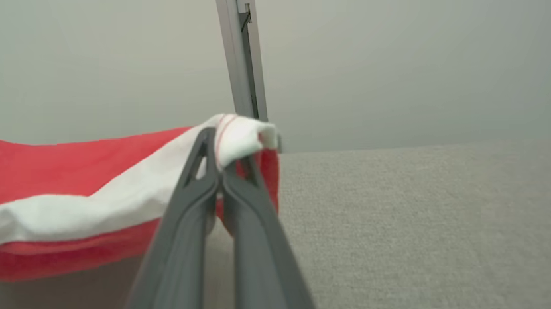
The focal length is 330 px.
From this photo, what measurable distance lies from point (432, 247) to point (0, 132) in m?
0.934

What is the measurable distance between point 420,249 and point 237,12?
471mm

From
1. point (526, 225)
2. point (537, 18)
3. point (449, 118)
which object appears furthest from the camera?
point (449, 118)

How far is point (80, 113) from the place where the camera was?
0.674 meters

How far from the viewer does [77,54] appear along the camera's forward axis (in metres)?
0.600

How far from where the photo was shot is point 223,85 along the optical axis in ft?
2.054

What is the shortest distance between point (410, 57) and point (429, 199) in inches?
14.30

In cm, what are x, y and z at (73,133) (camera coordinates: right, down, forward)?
(-47.5, -4.6, 70.2)

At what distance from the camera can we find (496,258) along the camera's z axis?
0.245m

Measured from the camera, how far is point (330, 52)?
0.583 metres

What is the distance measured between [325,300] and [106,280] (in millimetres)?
160

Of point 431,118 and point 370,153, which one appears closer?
point 370,153

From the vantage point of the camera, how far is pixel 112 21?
56.2cm

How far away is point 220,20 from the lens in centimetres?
55.9

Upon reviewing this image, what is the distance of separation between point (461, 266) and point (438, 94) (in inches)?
17.70

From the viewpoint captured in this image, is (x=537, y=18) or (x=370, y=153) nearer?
(x=370, y=153)

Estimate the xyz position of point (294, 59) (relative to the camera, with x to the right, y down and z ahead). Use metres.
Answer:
(0.035, -0.175, 0.594)

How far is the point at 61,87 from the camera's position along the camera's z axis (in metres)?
0.642

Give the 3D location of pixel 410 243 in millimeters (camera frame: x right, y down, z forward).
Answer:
(97, 64, 259)

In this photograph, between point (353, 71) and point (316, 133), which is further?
point (316, 133)

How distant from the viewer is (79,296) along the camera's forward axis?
8.94 inches

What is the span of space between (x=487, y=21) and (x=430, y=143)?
232 mm

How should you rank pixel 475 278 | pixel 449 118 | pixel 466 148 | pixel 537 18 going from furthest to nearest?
1. pixel 449 118
2. pixel 537 18
3. pixel 466 148
4. pixel 475 278
